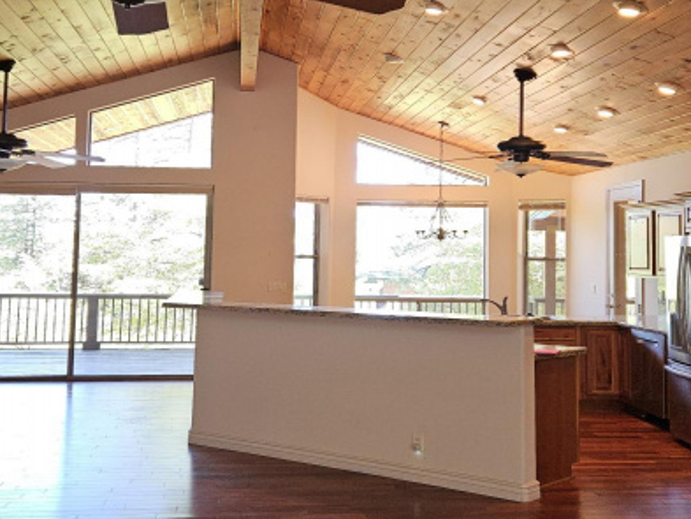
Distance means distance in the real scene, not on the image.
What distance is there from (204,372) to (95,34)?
291 cm

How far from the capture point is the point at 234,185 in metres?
9.04

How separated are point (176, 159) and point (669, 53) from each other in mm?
5398

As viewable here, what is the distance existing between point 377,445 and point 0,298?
5444mm

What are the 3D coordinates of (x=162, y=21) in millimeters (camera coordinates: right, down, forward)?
(-675, -880, 3289)

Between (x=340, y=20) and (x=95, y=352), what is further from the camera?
(x=95, y=352)

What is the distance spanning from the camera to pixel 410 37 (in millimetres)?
6358

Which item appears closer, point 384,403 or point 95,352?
point 384,403

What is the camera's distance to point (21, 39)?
667 cm

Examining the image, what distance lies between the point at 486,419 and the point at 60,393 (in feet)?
15.9

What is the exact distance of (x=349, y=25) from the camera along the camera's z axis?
22.1 feet

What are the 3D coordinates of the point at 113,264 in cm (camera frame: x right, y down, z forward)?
(-236, 4, 922)

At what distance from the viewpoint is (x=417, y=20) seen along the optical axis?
588 cm

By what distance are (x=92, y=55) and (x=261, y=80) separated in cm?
181

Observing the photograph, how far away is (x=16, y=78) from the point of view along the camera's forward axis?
7839 mm

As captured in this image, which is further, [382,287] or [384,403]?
[382,287]

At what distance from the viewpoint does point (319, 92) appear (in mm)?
9465

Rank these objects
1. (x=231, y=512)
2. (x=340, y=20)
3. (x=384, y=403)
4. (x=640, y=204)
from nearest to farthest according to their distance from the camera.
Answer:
(x=231, y=512), (x=384, y=403), (x=340, y=20), (x=640, y=204)

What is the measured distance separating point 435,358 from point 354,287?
15.7 ft

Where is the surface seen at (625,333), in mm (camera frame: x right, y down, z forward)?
(2477, 649, 7892)

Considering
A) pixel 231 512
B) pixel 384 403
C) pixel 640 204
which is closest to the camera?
pixel 231 512

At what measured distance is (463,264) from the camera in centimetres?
1005

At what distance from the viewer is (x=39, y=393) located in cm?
842
